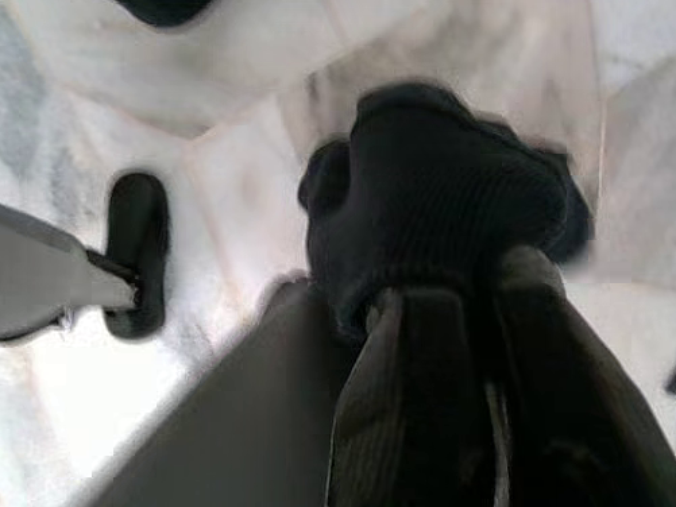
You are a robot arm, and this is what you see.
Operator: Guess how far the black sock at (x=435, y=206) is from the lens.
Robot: About 9.0 centimeters.
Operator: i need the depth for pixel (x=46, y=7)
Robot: About 59.9 centimeters.
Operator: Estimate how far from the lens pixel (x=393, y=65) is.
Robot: About 57.9 centimeters.
